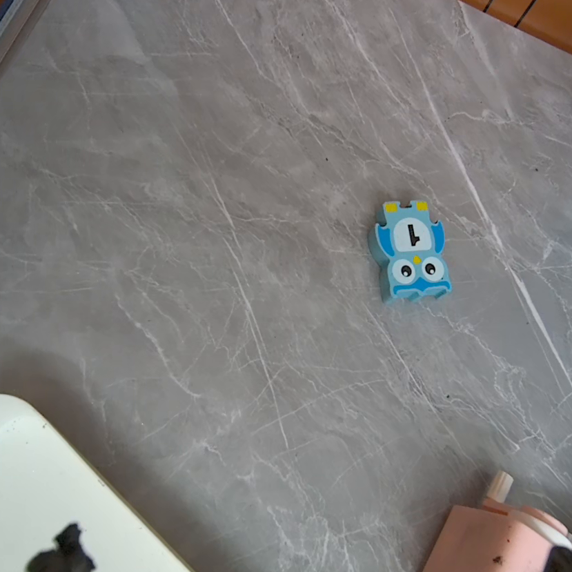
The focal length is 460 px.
| the blue owl block real width | 54 mm |
